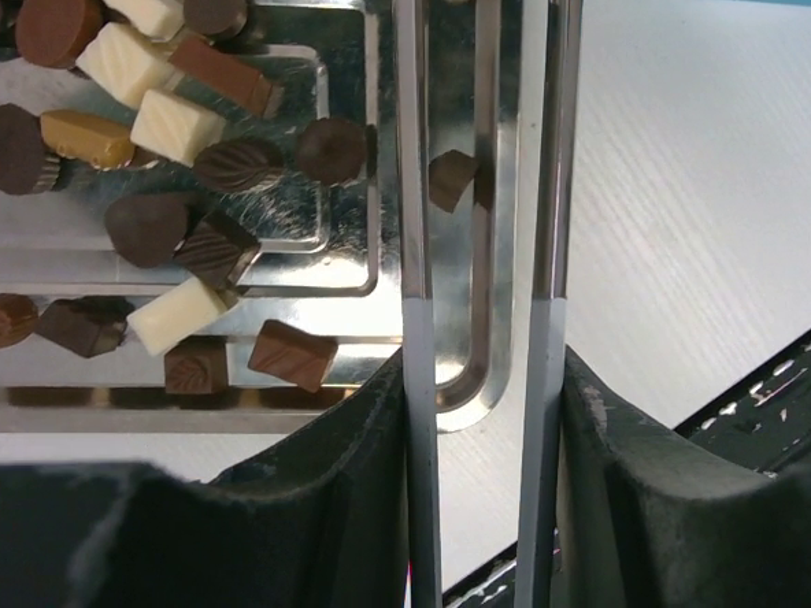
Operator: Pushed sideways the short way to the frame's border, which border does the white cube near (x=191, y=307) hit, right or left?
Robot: left
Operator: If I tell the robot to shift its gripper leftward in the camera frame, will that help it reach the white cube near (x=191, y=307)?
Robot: yes
